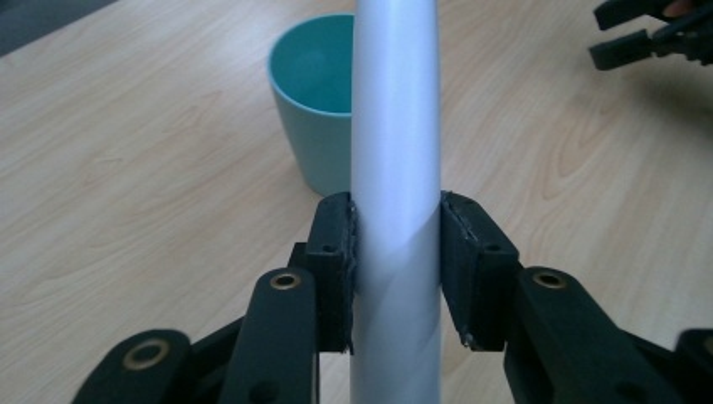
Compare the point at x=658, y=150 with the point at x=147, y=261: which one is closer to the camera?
That would be the point at x=147, y=261.
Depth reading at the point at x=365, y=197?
Somewhere near 93 mm.
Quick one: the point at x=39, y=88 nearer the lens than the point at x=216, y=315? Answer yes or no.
No
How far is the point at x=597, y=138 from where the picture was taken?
Its depth is about 309 mm.
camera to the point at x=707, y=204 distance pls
Close to 279 mm.
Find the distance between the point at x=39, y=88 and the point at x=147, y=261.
I get 214 mm.
